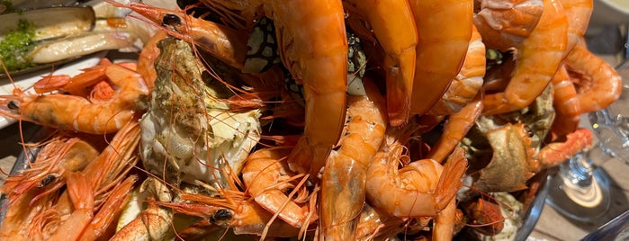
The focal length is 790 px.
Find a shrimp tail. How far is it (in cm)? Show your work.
Location: (451, 178)
Edge pixels: (439, 209), (462, 148)
Size in the image = sqrt((462 - 439)^2 + (209 - 148)^2) = 65 px
Physical size ≈ 3.6 cm
Depth = focal length * physical size / size in the image = 790 * 3.6 / 65 = 43.8 cm
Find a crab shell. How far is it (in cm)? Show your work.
Location: (508, 160)
Edge pixels: (498, 191), (521, 123)
Size in the image = sqrt((521 - 498)^2 + (191 - 123)^2) = 72 px
Physical size ≈ 4.6 cm
Depth = focal length * physical size / size in the image = 790 * 4.6 / 72 = 50.5 cm
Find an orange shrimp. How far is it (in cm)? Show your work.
Location: (235, 215)
Edge pixels: (159, 204), (298, 231)
Size in the image = sqrt((298 - 159)^2 + (231 - 204)^2) = 142 px
Physical size ≈ 7.6 cm
Depth = focal length * physical size / size in the image = 790 * 7.6 / 142 = 42.3 cm
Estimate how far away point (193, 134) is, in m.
0.44
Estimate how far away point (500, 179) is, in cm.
50.8
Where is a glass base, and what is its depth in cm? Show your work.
Location: (581, 198)
Edge pixels: (548, 193), (610, 201)
Size in the image = sqrt((610 - 548)^2 + (201 - 193)^2) = 63 px
Physical size ≈ 5.0 cm
Depth = focal length * physical size / size in the image = 790 * 5.0 / 63 = 62.7 cm
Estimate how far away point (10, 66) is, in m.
0.54
